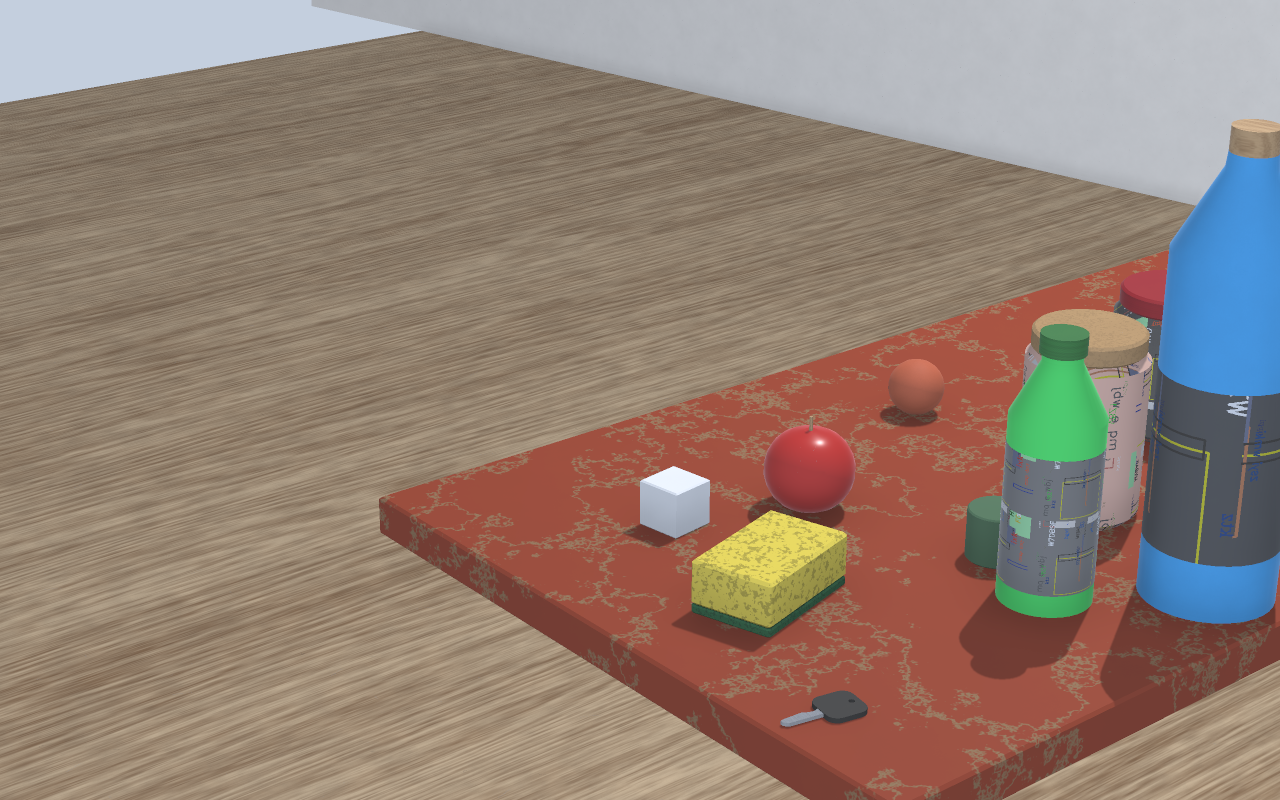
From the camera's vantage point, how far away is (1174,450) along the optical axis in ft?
4.563

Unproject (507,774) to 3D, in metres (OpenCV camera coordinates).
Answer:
(-0.168, 0.475, 2.850)

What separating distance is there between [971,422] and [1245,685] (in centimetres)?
151.4

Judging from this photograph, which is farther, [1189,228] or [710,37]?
[710,37]

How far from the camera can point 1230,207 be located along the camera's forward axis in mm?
1336

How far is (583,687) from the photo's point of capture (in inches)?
120.22

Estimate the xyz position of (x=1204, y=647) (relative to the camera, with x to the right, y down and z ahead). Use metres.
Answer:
(0.348, 0.153, 1.387)

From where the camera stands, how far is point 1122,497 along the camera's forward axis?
1529mm

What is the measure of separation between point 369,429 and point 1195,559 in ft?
8.517

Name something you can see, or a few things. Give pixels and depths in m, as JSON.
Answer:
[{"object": "key", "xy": [831, 709], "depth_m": 1.310}, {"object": "bottle", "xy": [1219, 399], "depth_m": 1.361}]

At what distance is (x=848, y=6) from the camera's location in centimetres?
554.5

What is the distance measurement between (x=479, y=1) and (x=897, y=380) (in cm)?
487.1

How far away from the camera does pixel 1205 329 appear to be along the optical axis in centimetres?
135.0

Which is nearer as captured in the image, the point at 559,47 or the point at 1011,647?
the point at 1011,647

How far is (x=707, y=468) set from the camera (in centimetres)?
163.3

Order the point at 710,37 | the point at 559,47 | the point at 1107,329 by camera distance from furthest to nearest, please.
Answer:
the point at 559,47 → the point at 710,37 → the point at 1107,329

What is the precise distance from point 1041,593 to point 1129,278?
360 millimetres

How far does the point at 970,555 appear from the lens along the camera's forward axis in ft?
4.895
